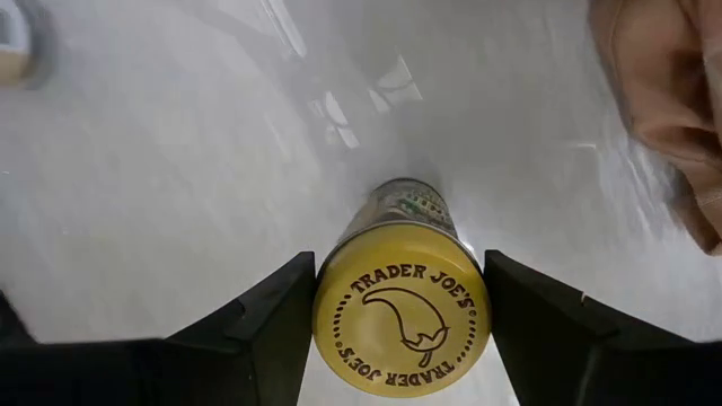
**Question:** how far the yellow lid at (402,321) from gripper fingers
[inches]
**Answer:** 0.7 inches

